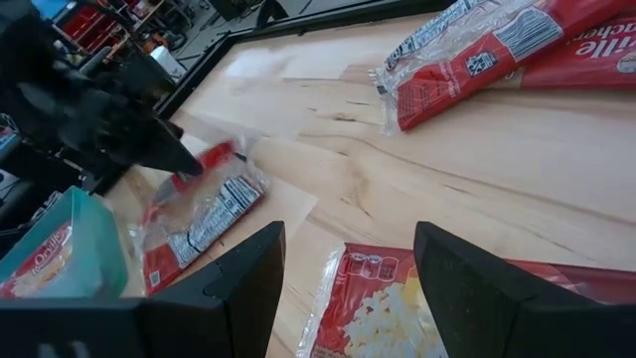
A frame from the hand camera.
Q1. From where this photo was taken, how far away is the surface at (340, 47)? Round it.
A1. 0.41 m

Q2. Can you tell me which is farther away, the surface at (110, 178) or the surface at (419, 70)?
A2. the surface at (110, 178)

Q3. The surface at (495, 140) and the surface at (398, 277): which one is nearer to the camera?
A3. the surface at (398, 277)

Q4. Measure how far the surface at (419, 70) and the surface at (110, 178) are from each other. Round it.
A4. 0.60 m

